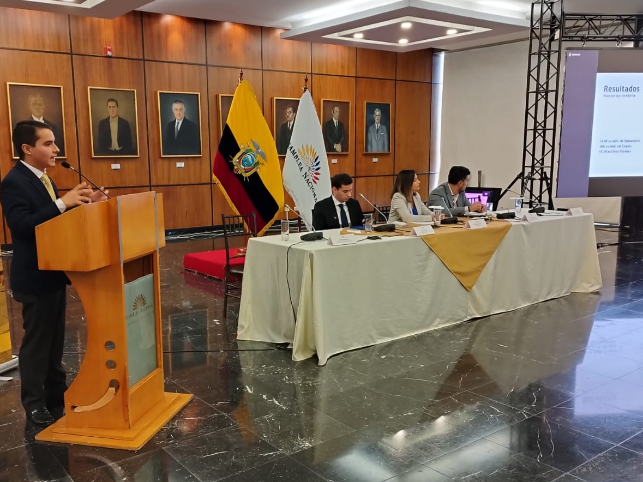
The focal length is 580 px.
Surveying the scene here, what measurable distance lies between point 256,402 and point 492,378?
1488mm

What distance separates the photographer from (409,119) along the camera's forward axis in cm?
1205

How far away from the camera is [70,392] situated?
2.75 metres

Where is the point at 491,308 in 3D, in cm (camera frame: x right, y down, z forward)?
(145, 58, 504)

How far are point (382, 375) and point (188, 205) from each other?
6566 mm

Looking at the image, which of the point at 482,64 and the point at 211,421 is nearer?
the point at 211,421

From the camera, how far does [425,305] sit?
450cm

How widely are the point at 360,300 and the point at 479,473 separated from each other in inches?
67.4

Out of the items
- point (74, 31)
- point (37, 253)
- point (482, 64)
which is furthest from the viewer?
point (482, 64)

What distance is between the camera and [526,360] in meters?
3.98

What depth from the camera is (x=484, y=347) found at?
423 cm

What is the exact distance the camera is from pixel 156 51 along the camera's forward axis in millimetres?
8907

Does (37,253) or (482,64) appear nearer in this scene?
(37,253)

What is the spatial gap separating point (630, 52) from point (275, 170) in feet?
16.0

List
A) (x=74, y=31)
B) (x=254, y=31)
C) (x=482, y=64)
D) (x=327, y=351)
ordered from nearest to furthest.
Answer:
1. (x=327, y=351)
2. (x=74, y=31)
3. (x=254, y=31)
4. (x=482, y=64)

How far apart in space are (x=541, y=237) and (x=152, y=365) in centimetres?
375

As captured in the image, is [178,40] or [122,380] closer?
[122,380]

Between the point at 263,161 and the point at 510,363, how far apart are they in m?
3.30

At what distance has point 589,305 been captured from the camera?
213 inches

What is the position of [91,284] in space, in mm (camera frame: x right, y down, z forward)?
(-1060, 202, 2621)

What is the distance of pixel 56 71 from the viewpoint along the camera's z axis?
8.01 meters

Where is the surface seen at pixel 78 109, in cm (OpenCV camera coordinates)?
(-350, -190, 827)

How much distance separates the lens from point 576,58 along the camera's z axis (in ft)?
24.5
